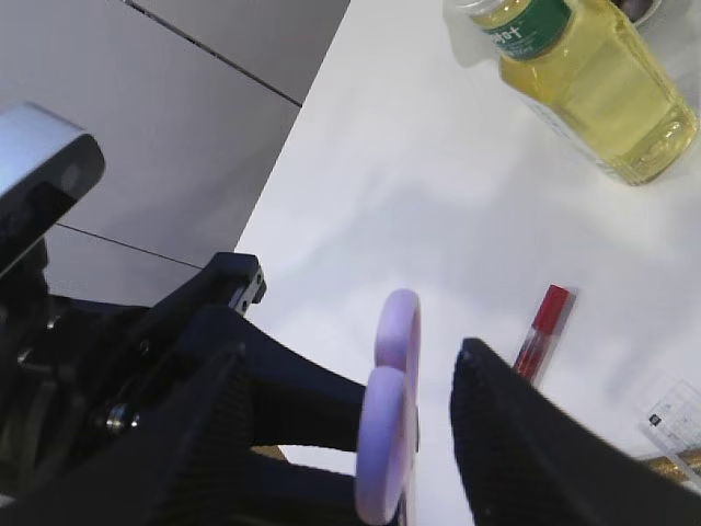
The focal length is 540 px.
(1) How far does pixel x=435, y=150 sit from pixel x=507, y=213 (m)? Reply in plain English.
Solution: Just about 0.117 meters.
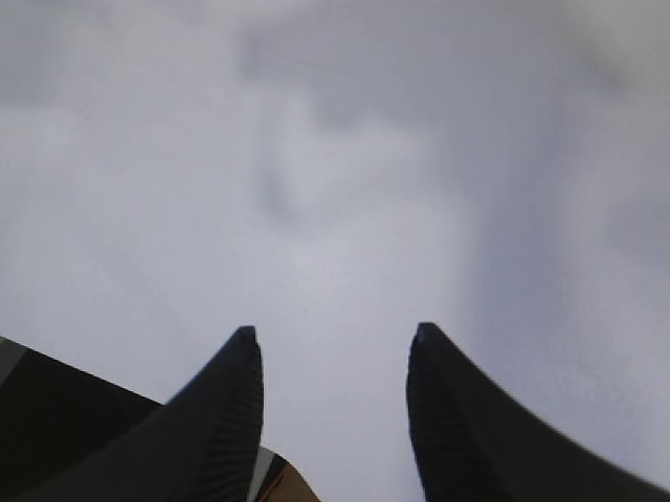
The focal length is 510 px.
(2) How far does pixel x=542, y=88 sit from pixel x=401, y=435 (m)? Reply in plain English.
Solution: Just about 0.204 meters.
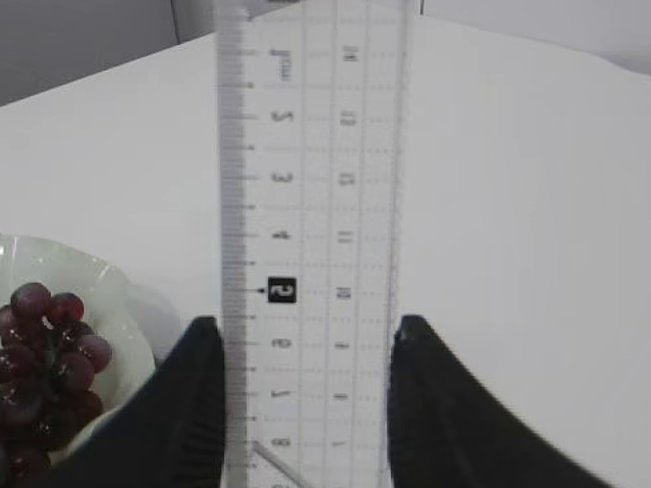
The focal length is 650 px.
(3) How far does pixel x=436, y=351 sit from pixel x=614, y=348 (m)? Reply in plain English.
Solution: Just about 0.319 meters.
